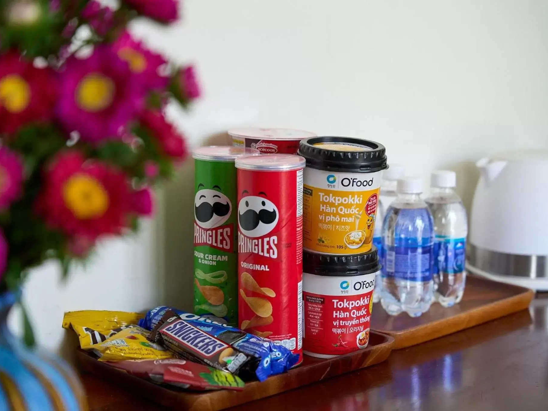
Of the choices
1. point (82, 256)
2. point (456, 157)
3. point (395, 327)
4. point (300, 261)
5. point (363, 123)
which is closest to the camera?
point (82, 256)

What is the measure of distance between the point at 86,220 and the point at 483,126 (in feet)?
4.31

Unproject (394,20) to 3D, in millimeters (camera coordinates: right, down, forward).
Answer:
(230, -352, 1249)

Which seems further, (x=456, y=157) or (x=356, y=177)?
(x=456, y=157)

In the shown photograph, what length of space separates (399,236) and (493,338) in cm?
22

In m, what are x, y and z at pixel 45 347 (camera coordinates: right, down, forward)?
(-0.30, 0.19, 0.86)

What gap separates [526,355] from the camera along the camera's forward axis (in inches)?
38.9

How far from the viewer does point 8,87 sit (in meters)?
0.36

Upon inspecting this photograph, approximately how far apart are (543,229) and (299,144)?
66cm

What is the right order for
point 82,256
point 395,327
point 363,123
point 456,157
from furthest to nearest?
point 456,157 > point 363,123 > point 395,327 > point 82,256

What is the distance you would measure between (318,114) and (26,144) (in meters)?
0.80

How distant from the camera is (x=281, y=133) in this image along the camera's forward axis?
3.23 ft

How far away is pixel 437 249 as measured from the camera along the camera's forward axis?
1.17 m

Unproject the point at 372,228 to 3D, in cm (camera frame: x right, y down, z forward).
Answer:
(13, 3, 89)

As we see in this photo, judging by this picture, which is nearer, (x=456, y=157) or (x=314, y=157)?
(x=314, y=157)

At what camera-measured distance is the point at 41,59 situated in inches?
19.0

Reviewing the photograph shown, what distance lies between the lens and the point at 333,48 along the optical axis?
114 centimetres

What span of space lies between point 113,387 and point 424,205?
1.94 feet

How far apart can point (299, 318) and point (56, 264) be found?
12.3 inches

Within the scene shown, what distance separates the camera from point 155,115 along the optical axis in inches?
17.2

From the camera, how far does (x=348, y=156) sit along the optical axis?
833 millimetres

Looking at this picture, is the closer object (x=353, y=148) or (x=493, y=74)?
(x=353, y=148)

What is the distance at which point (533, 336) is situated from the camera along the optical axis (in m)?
1.07
